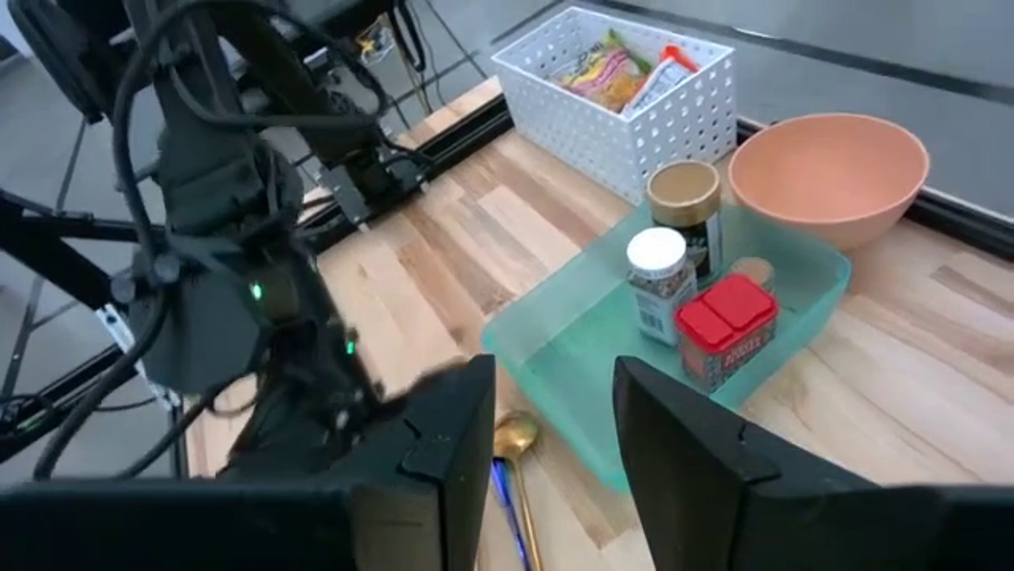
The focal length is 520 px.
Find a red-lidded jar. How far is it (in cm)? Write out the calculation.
Position in the image: (726, 318)
Endpoints: (696, 297), (750, 356)
Apparent size = sqrt((750 - 696)^2 + (356 - 297)^2) = 80 px
Actual size ≈ 5.9 cm
Distance = focal length * actual size / apparent size = 520 * 5.9 / 80 = 38.4 cm
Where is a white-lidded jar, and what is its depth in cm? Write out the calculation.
Position in the image: (663, 276)
Endpoints: (632, 287), (696, 287)
Apparent size = 696 - 632 = 64 px
Actual size ≈ 5.3 cm
Distance = focal length * actual size / apparent size = 520 * 5.3 / 64 = 43.1 cm
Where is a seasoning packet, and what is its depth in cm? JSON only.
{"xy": [607, 76], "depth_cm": 63.2}
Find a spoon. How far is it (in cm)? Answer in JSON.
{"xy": [515, 433], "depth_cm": 45.2}
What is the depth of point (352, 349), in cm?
34.1
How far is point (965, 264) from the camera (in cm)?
43.2
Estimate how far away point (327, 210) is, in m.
0.787
